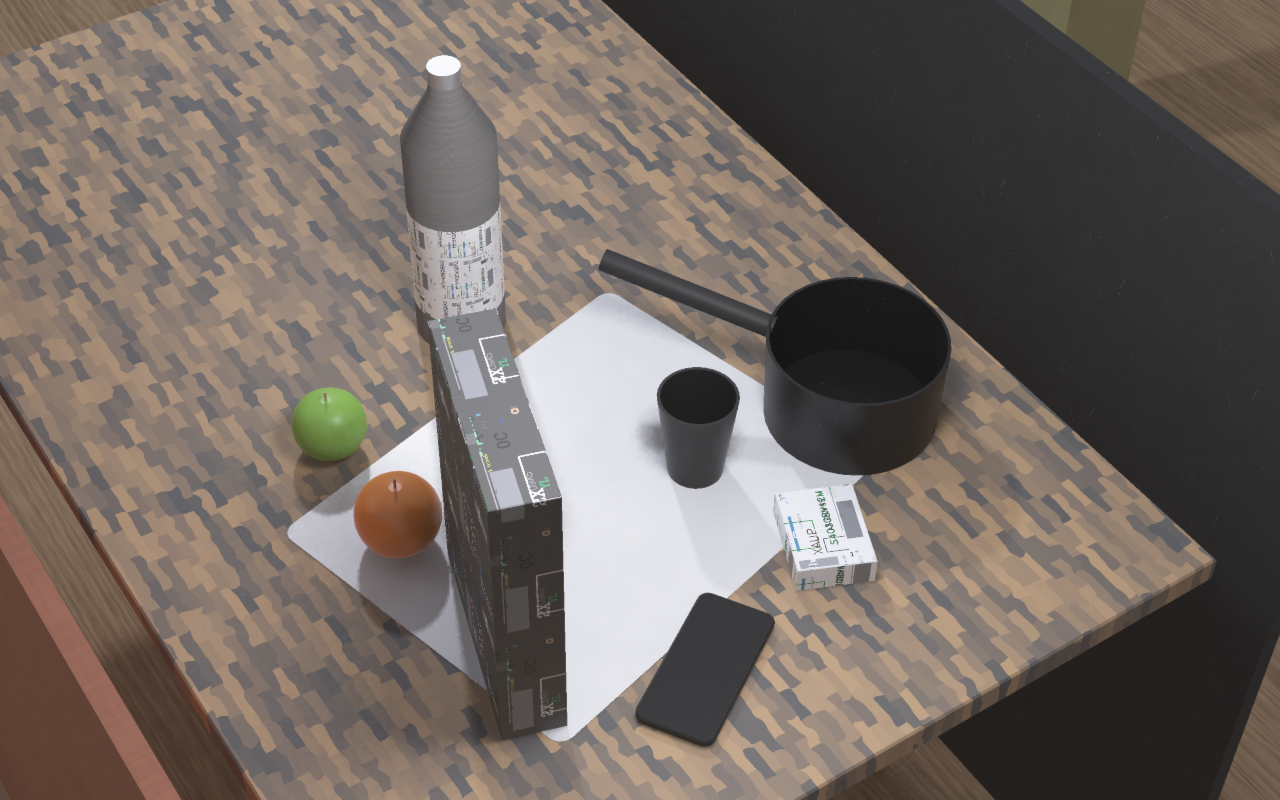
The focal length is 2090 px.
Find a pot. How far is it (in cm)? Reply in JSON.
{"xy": [835, 361], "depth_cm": 202.3}
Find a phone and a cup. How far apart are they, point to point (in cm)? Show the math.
Phone: pixel (705, 669), depth ~ 175.8 cm
Cup: pixel (697, 424), depth ~ 183.7 cm
Offset in the image plane ~ 20.5 cm
Depth offset = 183.7 - 175.8 = 7.9 cm
Distance = sqrt(offset in the image plane**2 + depth offset**2) = sqrt(20.5**2 + 7.9**2) = 22.0 cm
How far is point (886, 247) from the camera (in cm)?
233.6
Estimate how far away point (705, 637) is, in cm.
178.1
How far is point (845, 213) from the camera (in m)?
2.383
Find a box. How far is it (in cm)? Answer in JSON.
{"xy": [501, 522], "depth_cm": 152.3}
